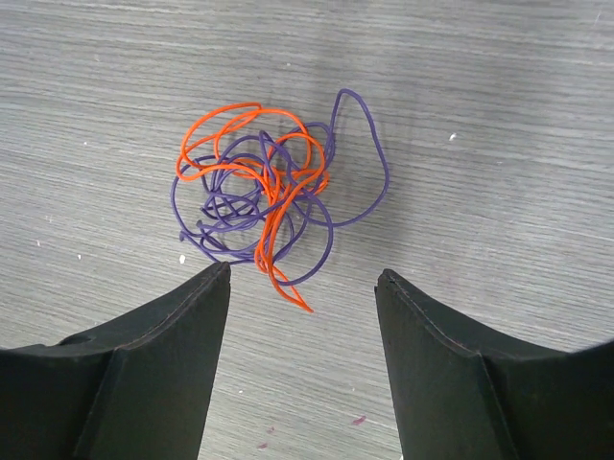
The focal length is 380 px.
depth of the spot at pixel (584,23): 16.4 centimetres
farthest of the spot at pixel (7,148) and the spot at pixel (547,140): The spot at pixel (7,148)
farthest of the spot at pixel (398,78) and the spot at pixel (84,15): The spot at pixel (84,15)
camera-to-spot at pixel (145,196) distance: 23.5 centimetres
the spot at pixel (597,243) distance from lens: 18.1 centimetres
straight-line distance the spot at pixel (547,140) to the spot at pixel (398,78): 7.7 centimetres
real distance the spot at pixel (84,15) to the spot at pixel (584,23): 26.1 centimetres
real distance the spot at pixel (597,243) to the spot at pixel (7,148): 35.8 centimetres
